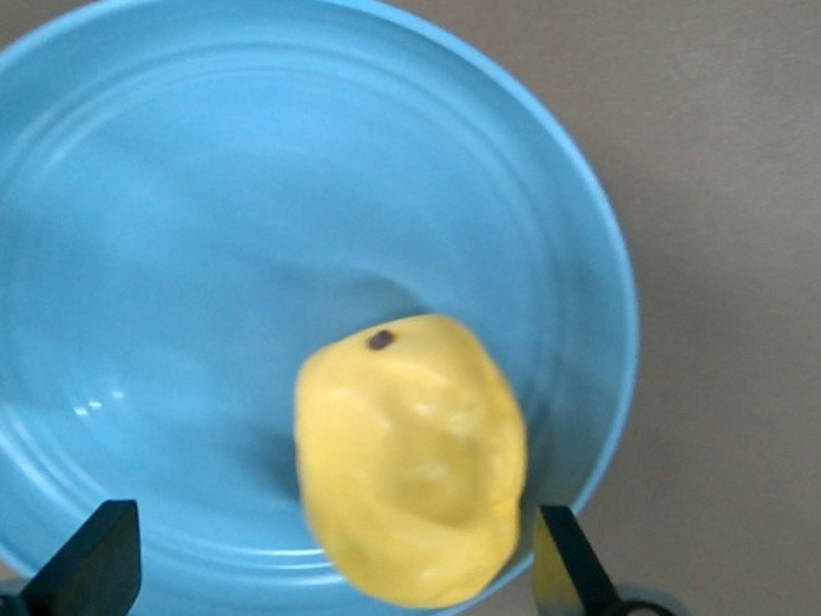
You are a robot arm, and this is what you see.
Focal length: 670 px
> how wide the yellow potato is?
Around 6.0 centimetres, I'd say.
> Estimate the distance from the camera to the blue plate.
Around 18.4 centimetres.
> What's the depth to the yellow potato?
Roughly 16.3 centimetres from the viewpoint.
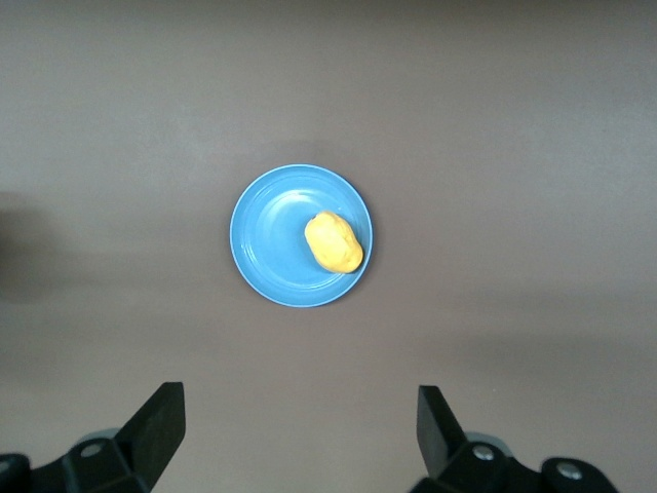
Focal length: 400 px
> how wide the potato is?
Around 6.1 centimetres, I'd say.
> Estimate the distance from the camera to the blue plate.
Around 56.9 centimetres.
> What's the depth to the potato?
Roughly 52.1 centimetres from the viewpoint.
